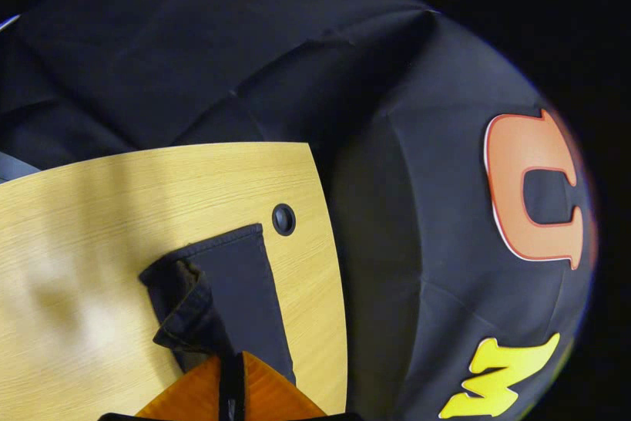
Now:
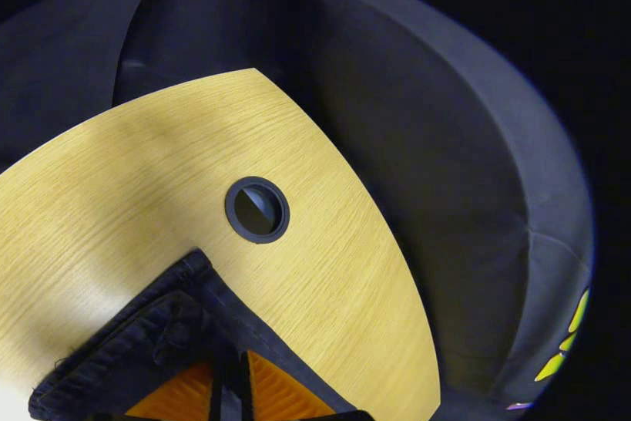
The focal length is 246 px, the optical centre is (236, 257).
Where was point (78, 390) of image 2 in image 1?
[174, 275]
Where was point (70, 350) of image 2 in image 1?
[178, 251]
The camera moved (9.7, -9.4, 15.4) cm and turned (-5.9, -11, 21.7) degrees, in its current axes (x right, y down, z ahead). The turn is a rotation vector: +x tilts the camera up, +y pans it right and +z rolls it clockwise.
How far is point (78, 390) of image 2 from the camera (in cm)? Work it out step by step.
Same point in image 1: (174, 275)
Lens distortion: too large to triangulate
Depth ≈ 11.9 cm
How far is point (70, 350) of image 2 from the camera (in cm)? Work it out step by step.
Same point in image 1: (178, 251)
Lens distortion: too large to triangulate
Depth ≈ 13.2 cm
